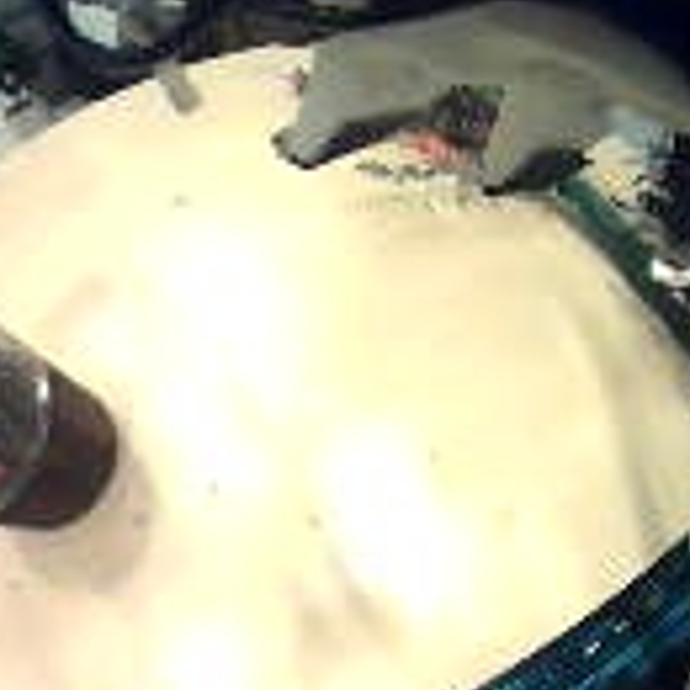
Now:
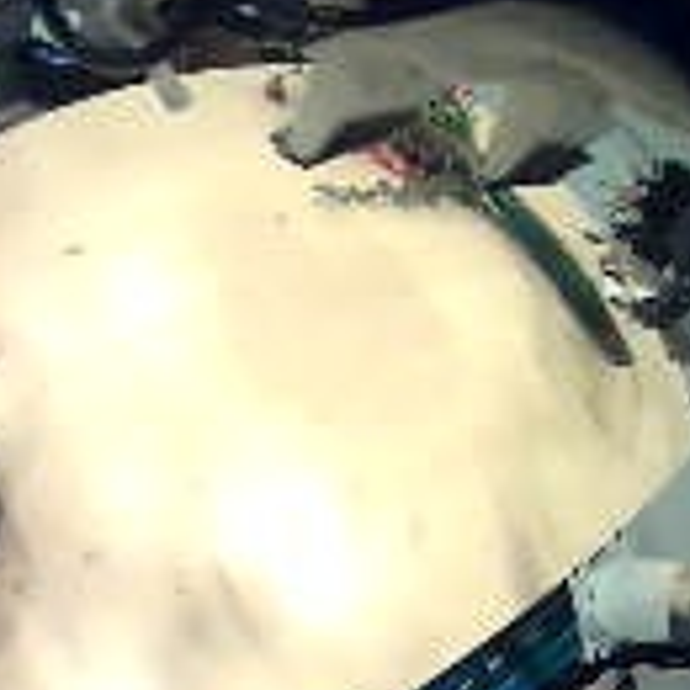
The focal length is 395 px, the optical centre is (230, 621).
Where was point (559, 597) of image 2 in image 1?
[682, 555]
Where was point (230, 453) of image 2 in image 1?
[356, 386]
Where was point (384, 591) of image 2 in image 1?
[518, 532]
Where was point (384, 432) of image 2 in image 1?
[508, 369]
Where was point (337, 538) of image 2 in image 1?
[468, 474]
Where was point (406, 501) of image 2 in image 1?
[534, 439]
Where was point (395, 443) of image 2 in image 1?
[519, 380]
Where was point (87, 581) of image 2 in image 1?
[211, 516]
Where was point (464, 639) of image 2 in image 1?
[596, 590]
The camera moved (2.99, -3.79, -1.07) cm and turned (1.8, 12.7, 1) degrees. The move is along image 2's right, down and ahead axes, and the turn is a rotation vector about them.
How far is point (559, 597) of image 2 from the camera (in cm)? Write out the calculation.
Match in image 1: (682, 555)
Lens distortion: too large to triangulate
Depth: about 37.8 cm
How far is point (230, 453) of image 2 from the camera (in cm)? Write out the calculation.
Match in image 1: (356, 386)
Lens distortion: too large to triangulate
Depth: about 28.6 cm
